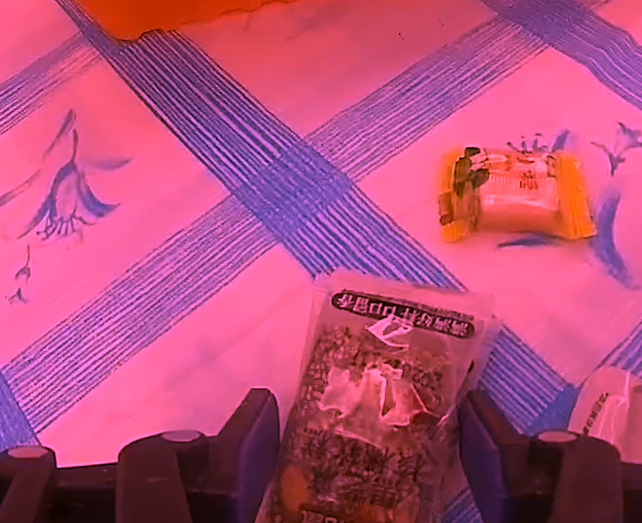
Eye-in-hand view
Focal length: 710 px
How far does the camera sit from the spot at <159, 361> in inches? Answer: 7.4
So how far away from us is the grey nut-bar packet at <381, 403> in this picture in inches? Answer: 5.7
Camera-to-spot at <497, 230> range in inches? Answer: 7.6
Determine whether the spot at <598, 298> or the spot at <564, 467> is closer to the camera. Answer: spot at <564, 467>
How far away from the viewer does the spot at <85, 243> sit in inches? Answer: 8.3
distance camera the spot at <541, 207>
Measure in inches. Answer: 7.4
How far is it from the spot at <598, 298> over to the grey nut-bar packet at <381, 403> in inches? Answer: 3.1
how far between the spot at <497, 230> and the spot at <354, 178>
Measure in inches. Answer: 1.8
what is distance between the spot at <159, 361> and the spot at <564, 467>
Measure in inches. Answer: 4.9
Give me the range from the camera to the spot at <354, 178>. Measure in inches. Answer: 8.3
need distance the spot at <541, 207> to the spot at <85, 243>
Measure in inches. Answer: 5.4
